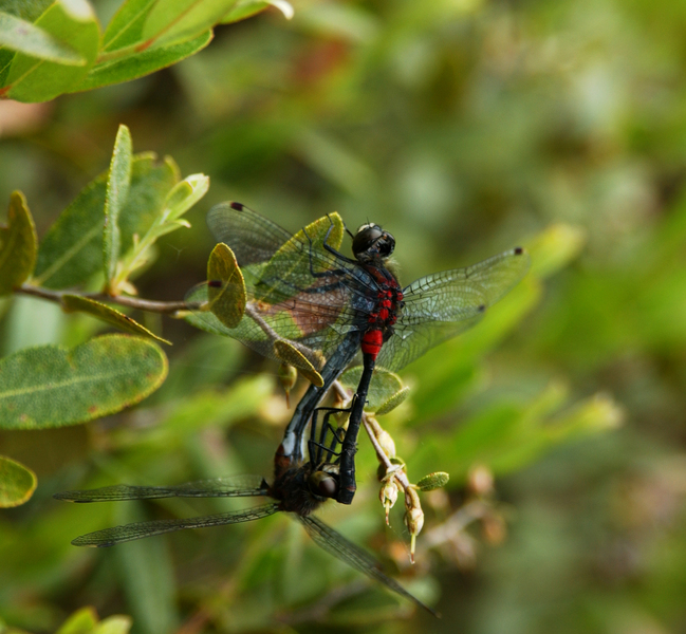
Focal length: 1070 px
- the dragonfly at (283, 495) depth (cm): 14
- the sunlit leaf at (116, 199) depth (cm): 13
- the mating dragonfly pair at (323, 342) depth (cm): 14
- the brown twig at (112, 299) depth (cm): 13
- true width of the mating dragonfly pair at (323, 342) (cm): 5
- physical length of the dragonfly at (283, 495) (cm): 5
